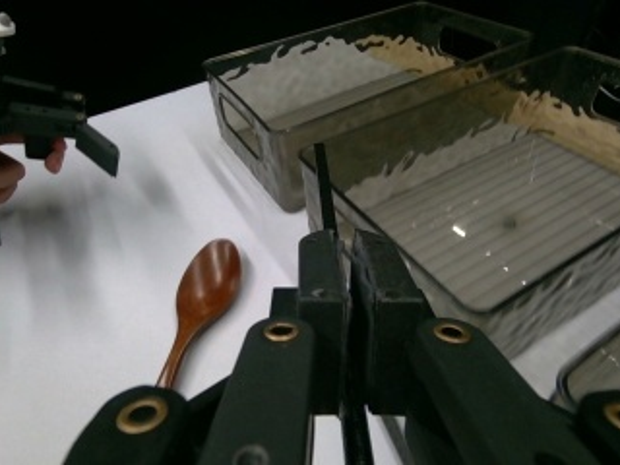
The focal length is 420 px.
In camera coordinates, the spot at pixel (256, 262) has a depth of 307mm.
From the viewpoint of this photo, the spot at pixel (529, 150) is 374mm away.
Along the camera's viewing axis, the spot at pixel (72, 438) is 224mm out.
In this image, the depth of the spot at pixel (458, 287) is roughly 273mm.
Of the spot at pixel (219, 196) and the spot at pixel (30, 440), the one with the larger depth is the spot at pixel (219, 196).
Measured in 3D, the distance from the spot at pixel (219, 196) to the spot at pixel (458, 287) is 210mm.
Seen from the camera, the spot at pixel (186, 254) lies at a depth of 319mm.
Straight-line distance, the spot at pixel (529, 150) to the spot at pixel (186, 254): 306mm.
